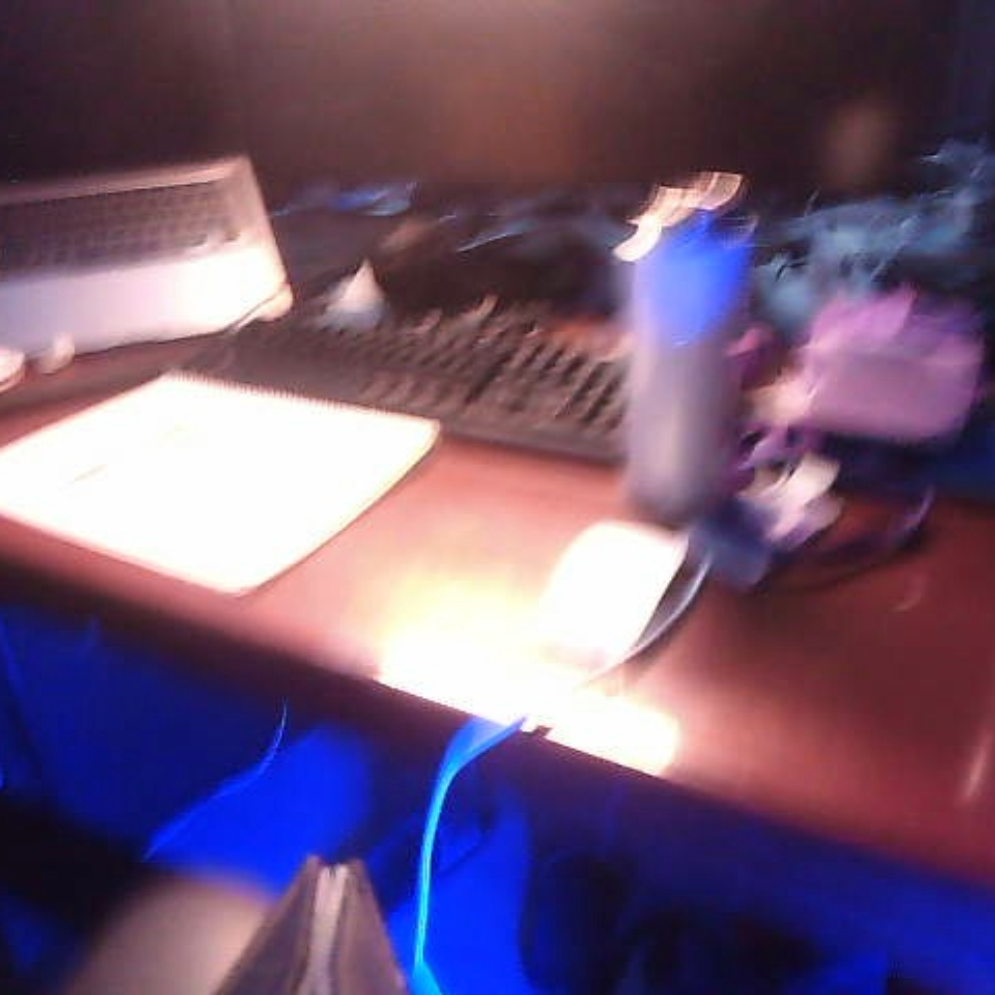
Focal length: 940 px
Q1. The white mouse near 614,591 — left of the gripper or not? Write 1 for yes and 0 for no.
A1. 0

Q2. How far must the end effector move forward until its tips are level with the white mouse near 614,591? I need it in millimetres.
A2. 360mm

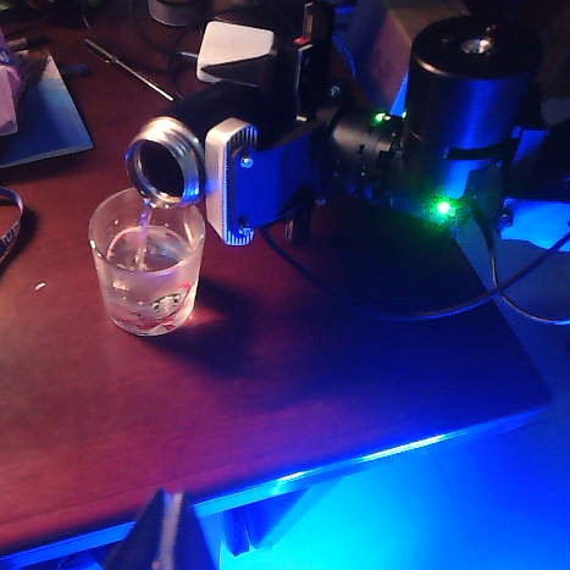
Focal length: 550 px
Q3. How far must the end effector move forward until its tips are level with the black thermos near 184,149? I need it in millimetres.
A3. 248mm

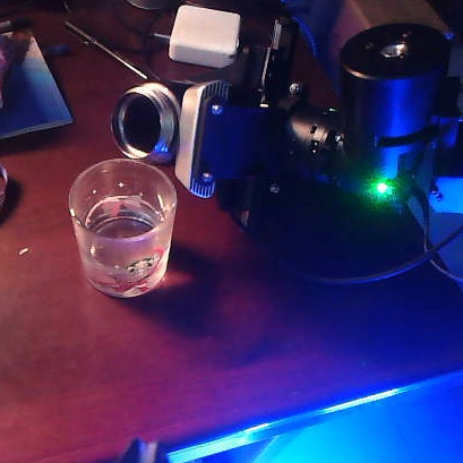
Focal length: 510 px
Q4. How far must the end effector move forward until its tips are level with the black thermos near 146,122? I need it in millimetres.
A4. 293mm

